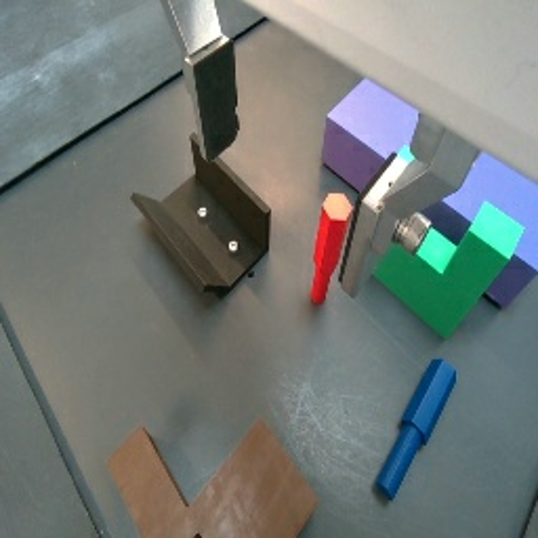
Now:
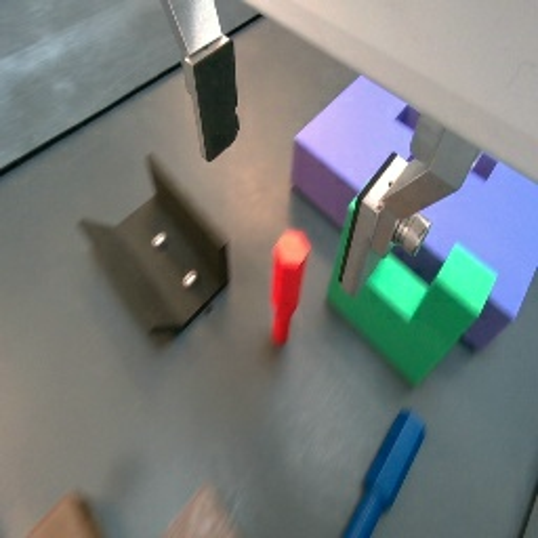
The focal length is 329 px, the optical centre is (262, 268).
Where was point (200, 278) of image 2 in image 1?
[242, 246]
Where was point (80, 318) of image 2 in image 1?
[134, 283]
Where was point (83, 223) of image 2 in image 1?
[133, 197]
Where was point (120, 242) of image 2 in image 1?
[168, 215]
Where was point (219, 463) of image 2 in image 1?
[268, 407]
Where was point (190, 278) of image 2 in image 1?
[233, 246]
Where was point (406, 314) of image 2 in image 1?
[438, 270]
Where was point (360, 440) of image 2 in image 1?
[395, 387]
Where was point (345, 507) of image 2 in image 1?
[384, 444]
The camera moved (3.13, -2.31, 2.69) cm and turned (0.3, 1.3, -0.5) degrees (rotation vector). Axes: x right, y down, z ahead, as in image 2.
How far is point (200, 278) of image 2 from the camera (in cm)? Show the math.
Match in image 1: (242, 246)
Lens distortion: small
With the camera's turn undone = (242, 246) rotated by (-0.3, -1.3, 0.5) degrees = (235, 247)
Disparity in x = 235 - 200 = 35 px
Pixels from centre = 235 - 262 = -27 px
Depth = (focal length * move right - pixels from centre * move ahead) / disparity = (329 * 3.13 - (-27) * 2.69) / 35 = (1029.77 - (-72.63)) / 35 = 1102.4 / 35 = 31.5 cm
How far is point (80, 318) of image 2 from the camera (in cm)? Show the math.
Match in image 1: (134, 283)
Lens distortion: small, but non-square pixels can throw off triangulation
Depth: about 30.5 cm
